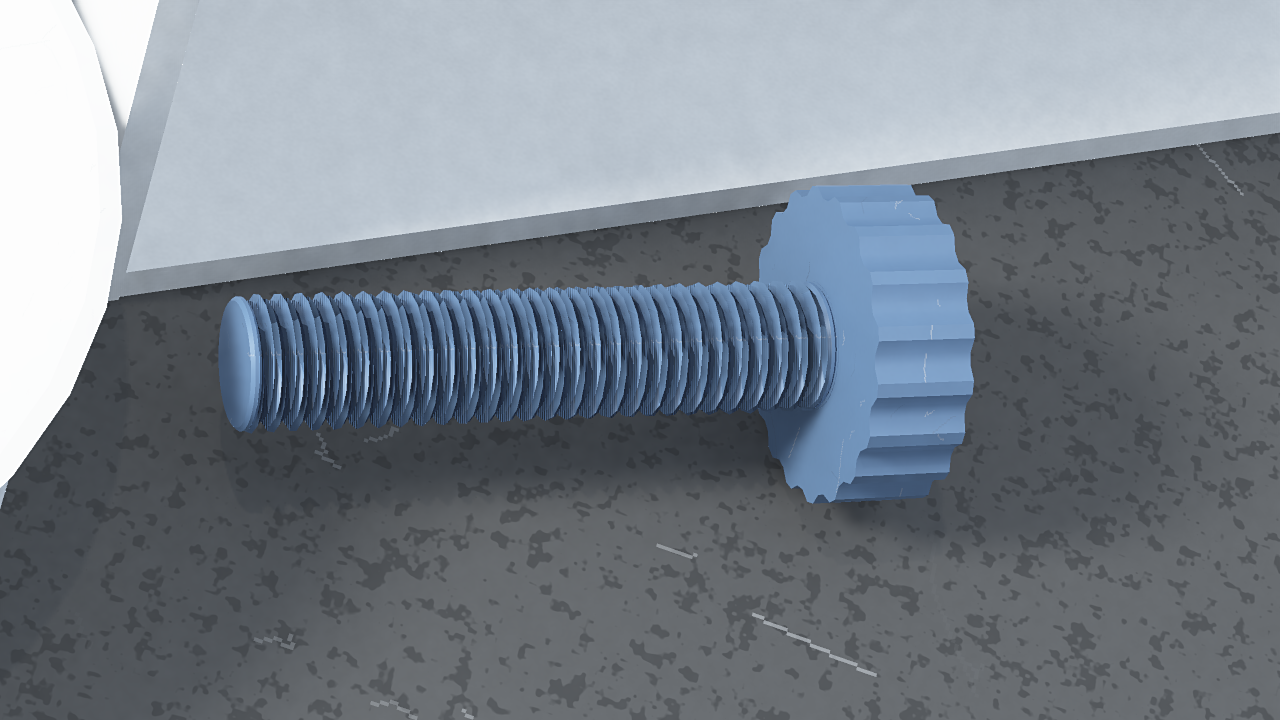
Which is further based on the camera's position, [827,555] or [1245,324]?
[1245,324]

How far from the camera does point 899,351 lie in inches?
20.89

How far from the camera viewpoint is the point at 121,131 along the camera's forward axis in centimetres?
51.7

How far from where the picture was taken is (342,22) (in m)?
0.587

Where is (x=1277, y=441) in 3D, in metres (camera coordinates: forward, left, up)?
(0.598, -0.104, -0.013)

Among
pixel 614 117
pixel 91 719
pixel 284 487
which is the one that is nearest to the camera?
pixel 91 719

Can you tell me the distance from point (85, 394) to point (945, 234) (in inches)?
5.07

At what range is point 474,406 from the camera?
525mm

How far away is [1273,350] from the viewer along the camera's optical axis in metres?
0.610

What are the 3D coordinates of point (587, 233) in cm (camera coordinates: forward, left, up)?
(58.4, 0.8, 2.0)

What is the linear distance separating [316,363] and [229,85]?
0.246ft

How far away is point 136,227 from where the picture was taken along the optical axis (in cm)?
53.6

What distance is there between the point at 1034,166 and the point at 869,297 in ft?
0.320

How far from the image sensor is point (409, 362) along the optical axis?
0.519m

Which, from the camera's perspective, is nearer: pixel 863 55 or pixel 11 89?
pixel 11 89

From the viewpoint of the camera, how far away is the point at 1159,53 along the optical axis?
636mm
